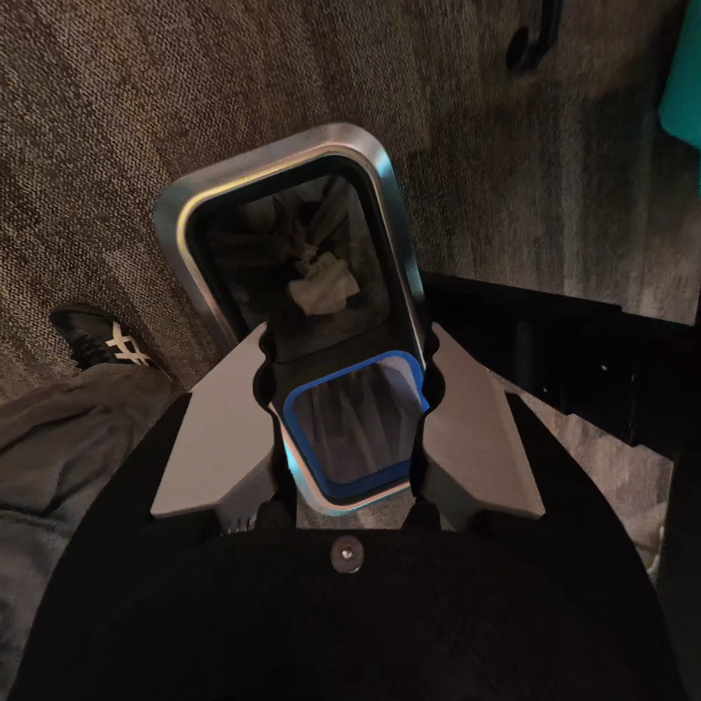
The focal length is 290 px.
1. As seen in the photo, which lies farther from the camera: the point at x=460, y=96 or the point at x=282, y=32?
The point at x=460, y=96 is further.
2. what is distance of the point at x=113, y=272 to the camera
Its depth is about 0.584m.
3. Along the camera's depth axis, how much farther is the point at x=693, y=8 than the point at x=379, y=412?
by 0.146m
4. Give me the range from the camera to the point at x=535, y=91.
Looks like 0.633m.
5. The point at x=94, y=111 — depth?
Roughly 0.501m from the viewpoint.
